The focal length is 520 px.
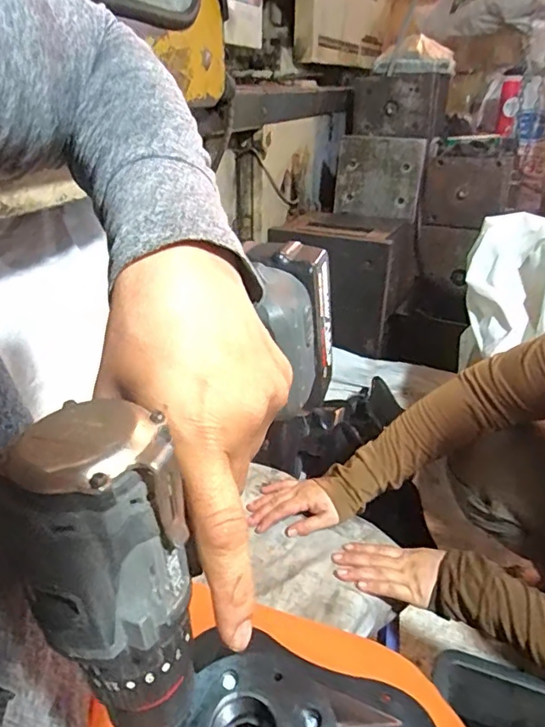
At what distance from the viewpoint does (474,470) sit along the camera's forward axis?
73.2cm

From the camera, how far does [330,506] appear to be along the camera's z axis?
715 millimetres

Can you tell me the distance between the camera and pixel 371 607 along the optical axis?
0.641m

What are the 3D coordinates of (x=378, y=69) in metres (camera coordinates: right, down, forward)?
(0.403, -1.124, 1.970)

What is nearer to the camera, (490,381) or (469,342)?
(490,381)

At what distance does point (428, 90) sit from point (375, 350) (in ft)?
2.963

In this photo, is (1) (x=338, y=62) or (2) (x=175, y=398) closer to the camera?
(2) (x=175, y=398)

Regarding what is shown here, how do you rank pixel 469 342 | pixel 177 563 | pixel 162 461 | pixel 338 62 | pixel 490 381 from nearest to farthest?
pixel 162 461
pixel 177 563
pixel 490 381
pixel 469 342
pixel 338 62

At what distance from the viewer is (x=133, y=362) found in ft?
0.681

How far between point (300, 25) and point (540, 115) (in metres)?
1.076

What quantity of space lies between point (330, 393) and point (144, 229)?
1.342 metres

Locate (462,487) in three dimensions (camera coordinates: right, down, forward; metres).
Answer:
(0.262, 0.171, 0.739)

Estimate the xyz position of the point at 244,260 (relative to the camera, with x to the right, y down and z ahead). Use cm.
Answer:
(-1.3, -4.8, 24.2)

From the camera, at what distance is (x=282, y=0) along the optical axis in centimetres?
166.2

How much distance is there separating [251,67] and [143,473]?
6.053 ft

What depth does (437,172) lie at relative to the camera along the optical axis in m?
1.656

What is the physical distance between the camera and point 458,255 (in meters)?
1.688

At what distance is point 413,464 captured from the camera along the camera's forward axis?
2.395 ft

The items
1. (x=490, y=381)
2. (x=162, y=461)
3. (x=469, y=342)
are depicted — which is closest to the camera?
(x=162, y=461)

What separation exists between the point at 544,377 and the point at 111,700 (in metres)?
0.593

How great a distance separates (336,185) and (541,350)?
3.806 ft

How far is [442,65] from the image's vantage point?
189.4cm

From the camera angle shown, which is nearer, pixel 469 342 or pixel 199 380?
pixel 199 380
